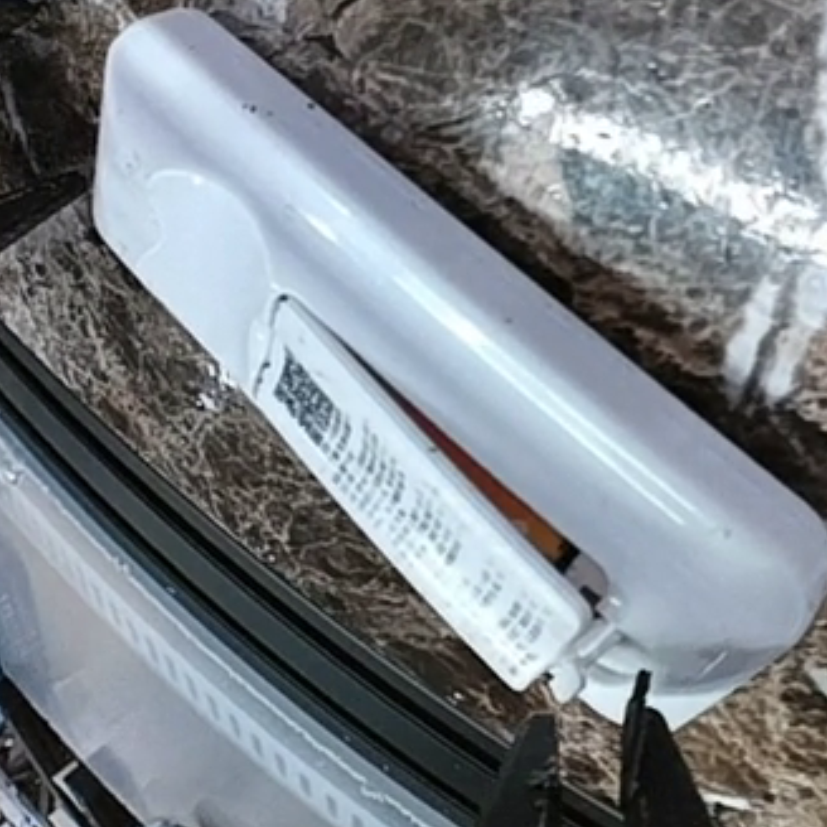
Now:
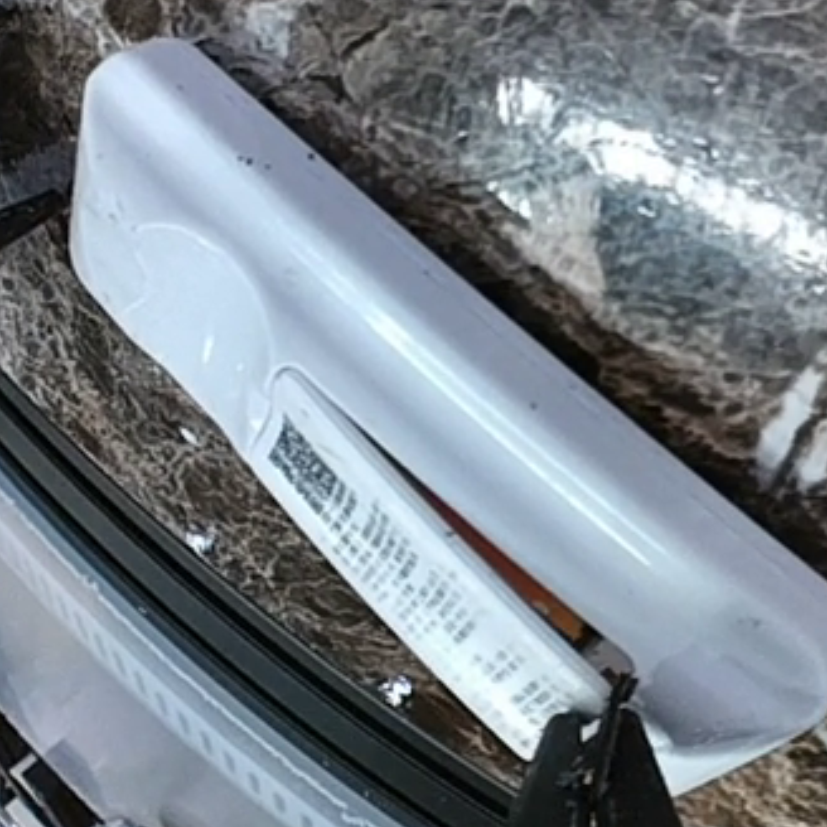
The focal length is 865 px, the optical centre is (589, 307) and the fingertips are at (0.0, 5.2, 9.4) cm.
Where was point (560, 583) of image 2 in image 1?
[538, 496]
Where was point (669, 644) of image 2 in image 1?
[643, 558]
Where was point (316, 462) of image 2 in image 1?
[315, 392]
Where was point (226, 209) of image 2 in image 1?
[230, 151]
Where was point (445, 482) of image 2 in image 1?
[428, 398]
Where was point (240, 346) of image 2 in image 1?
[243, 279]
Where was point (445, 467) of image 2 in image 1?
[427, 383]
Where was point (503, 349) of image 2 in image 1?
[481, 271]
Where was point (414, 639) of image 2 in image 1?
[407, 567]
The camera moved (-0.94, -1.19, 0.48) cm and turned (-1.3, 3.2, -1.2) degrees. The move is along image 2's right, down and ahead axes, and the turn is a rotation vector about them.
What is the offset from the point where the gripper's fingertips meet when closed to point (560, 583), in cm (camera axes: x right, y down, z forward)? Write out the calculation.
In image 1: (538, 496)
Lens distortion: small
Corrected for the turn = (538, 496) rotated by (1.3, -3.2, 1.2) degrees = (486, 475)
Disparity in y = 475 - 583 = -108 px
Pixels from centre = 475 - 307 = 168 px
Depth = (focal length * move down - pixels from centre * move ahead) / disparity = (865 * (-1.19) - 168 * 0.48) / (-108) = (-1029.35 - 80.64) / (-108) = -1109.99 / (-108) = 10.3 cm
Right of the camera = (x - centre x) * depth / focal length = (560 - 589) * 10.3 / 865 = -0.3 cm
Down from the camera = (y - centre y) * depth / focal length = (583 - 307) * 10.3 / 865 = 3.3 cm
From the fingertips = (right, down, depth) - fingertips = (-0.3, 3.3, 10.3) - (0.0, 5.2, 9.4) = (-0.3, -1.9, 0.9) cm
Would closing now pinch that exact spot? no
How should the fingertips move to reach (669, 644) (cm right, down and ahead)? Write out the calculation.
In image 1: (643, 558)
Lens distortion: too large to triangulate
Depth by eye: about 9.3 cm
Right of the camera: about 0.9 cm
Down from the camera: about 3.8 cm
From the fingertips = (right, down, depth) - fingertips = (0.9, 3.8, 9.3) - (0.0, 5.2, 9.4) = (0.9, -1.4, -0.1) cm
Would closing now pinch that exact spot? maybe
